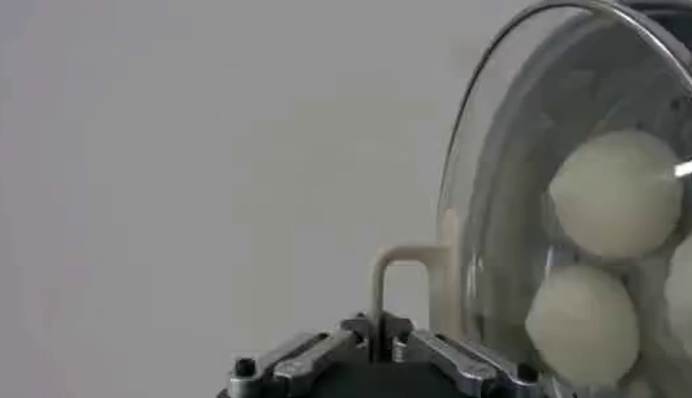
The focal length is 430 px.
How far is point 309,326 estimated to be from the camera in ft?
1.58

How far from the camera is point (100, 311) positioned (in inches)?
18.33

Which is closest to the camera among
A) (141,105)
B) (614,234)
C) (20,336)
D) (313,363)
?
(313,363)

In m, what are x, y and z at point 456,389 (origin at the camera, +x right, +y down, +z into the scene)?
(0.034, 0.058, 0.127)

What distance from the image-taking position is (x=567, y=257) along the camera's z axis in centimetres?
29.0

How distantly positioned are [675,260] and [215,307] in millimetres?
426

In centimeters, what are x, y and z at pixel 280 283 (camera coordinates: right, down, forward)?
(-7.4, 9.7, 49.0)

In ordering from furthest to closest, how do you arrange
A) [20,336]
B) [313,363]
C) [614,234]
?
[20,336] → [614,234] → [313,363]

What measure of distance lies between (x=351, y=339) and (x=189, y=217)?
0.38m

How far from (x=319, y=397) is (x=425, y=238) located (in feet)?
1.35

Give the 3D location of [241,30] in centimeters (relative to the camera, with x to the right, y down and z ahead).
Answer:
(-13.5, -21.7, 56.6)

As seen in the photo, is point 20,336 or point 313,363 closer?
point 313,363

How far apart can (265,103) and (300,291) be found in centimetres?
23.6

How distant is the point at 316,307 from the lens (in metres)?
0.49

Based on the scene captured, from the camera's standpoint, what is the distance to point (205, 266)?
48.7 cm

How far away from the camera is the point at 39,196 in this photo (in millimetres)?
490

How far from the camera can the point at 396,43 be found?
1.919ft

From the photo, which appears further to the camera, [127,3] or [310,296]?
[127,3]

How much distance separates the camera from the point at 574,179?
0.775 ft

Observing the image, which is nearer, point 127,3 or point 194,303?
point 194,303

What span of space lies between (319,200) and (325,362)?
0.38 meters

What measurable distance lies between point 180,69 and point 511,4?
465mm

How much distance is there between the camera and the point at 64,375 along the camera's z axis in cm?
44.7
